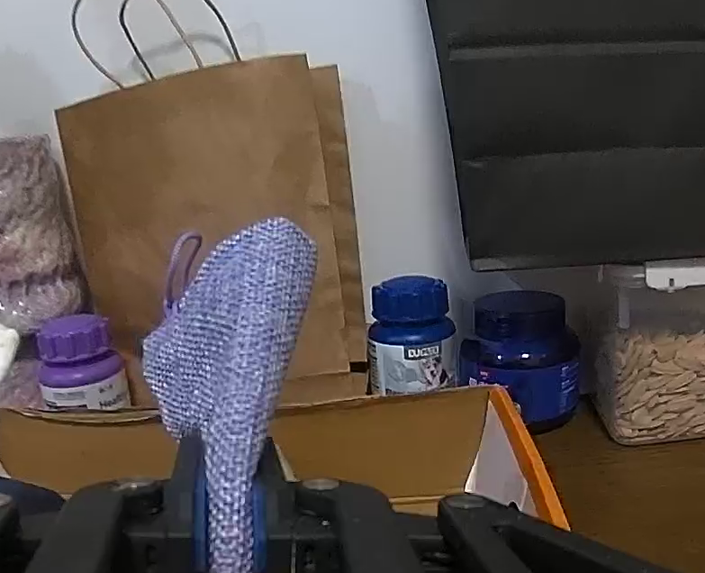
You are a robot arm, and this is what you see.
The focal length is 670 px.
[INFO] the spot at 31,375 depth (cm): 46
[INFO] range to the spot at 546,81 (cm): 36
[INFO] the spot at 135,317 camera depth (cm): 47
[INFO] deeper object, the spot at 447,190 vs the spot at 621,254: spot at 447,190
